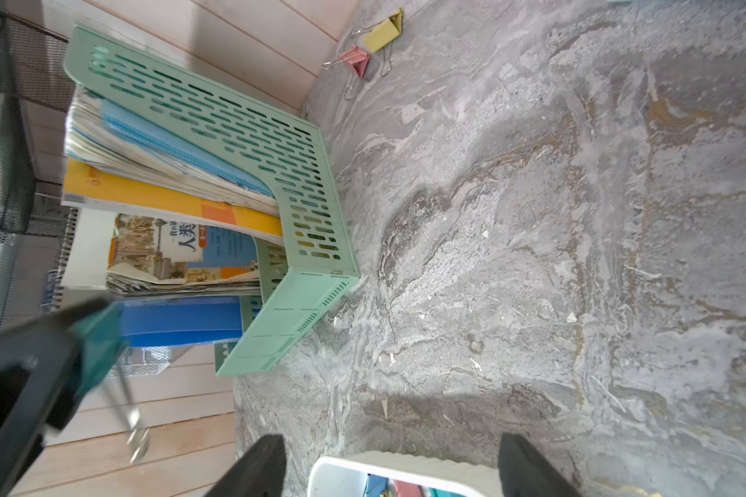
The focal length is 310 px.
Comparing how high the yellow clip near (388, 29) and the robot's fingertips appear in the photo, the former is higher.
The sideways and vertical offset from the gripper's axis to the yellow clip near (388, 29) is 0.01 metres left and 0.16 metres up.
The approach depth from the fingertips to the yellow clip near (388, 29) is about 0.37 metres.
